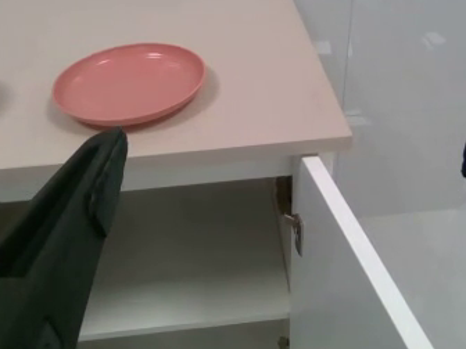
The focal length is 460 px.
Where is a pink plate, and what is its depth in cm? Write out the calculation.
Pixel: (135, 82)
Edges: (52, 93), (204, 76)
Span in pixels = √((204 − 52)² + (93 − 76)²) = 153 px
Real span ≈ 16.6 cm
Depth = focal length × real span ÷ span in pixels = 460 × 16.6 ÷ 153 = 49.9 cm
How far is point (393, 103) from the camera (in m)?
1.212
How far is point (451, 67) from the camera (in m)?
1.150
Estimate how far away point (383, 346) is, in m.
0.341
